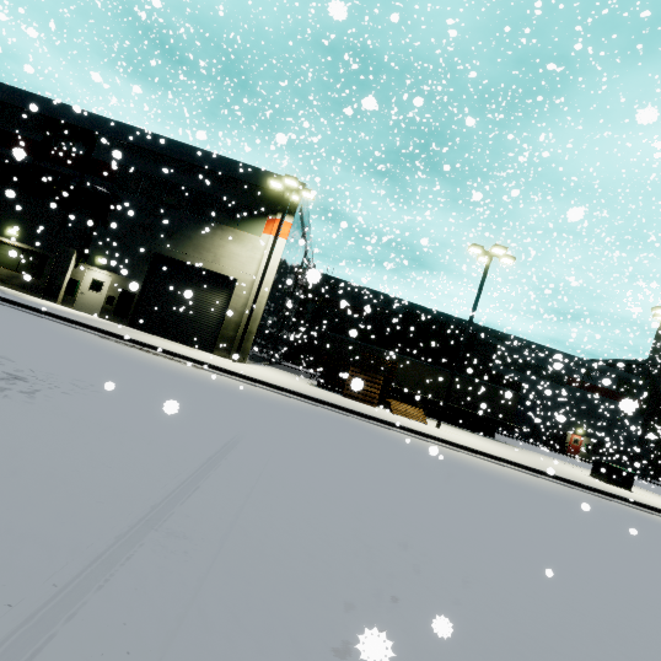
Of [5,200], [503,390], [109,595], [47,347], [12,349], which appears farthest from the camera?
[503,390]

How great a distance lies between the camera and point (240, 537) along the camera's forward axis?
3598mm

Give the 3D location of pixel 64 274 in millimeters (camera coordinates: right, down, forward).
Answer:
(-14921, -3100, 22367)

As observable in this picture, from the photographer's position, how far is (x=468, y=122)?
692cm

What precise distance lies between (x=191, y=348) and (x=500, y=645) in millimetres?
19723

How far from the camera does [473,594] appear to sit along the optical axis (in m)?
3.93

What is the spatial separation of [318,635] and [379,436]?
10345 mm

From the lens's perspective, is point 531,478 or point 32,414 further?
point 531,478

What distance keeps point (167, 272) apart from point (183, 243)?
1.89 m

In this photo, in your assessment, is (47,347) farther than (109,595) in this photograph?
Yes

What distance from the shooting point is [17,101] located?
75.5ft

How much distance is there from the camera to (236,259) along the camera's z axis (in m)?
22.8

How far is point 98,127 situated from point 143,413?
23.1 m

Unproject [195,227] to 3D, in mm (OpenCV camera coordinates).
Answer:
(-7714, -5854, 22918)

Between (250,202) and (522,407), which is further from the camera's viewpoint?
(522,407)

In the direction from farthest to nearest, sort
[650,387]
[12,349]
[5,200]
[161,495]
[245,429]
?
[650,387], [5,200], [12,349], [245,429], [161,495]

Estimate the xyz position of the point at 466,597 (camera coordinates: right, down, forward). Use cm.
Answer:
(135, 266, 380)

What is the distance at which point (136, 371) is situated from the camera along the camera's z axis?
34.5 ft

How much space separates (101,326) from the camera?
1709 cm

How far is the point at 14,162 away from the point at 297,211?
15369mm

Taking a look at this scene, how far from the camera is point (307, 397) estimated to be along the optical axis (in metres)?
16.0

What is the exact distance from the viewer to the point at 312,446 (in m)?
8.30

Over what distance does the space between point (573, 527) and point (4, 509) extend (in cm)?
1008
